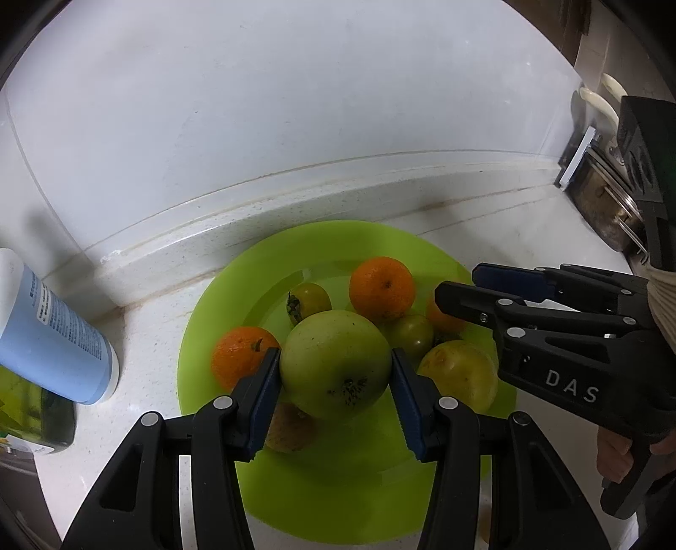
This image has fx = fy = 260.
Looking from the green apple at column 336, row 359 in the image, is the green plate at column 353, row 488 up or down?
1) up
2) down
2) down
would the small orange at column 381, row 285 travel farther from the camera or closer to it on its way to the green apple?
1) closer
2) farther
1) closer
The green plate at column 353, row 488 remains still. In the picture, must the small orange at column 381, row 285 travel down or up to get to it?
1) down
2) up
1) down
